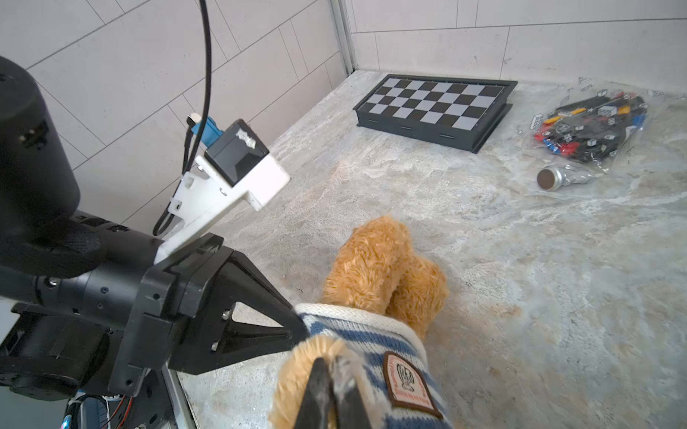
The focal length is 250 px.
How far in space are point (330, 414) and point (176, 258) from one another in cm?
11.9

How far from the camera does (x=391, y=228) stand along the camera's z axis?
22.4 centimetres

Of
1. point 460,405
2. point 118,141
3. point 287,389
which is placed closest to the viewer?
point 287,389

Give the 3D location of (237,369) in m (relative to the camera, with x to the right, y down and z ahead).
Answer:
(-0.135, 0.184, 0.300)

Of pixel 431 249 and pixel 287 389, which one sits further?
pixel 431 249

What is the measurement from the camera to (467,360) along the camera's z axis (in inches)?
9.80

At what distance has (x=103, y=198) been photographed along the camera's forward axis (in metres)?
0.483

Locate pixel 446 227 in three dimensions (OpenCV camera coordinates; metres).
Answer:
(0.136, 0.019, 0.347)

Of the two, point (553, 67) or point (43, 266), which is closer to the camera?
point (43, 266)

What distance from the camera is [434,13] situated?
551 mm

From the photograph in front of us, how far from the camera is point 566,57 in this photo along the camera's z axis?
1.505 feet

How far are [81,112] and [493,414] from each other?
71.7 cm

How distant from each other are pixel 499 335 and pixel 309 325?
20.4cm

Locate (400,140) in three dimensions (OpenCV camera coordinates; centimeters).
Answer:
(10.4, -12.7, 48.6)

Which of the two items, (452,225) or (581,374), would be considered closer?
(581,374)

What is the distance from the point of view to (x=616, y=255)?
0.276m

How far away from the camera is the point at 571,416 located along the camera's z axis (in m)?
0.209

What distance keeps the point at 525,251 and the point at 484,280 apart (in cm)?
5.8

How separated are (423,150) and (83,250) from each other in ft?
1.463

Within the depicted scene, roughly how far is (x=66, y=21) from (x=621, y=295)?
0.801m

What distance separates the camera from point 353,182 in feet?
1.486

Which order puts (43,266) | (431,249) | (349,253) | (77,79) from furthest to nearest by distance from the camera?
(77,79) > (431,249) > (349,253) > (43,266)

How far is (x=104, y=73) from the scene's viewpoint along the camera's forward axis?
432mm
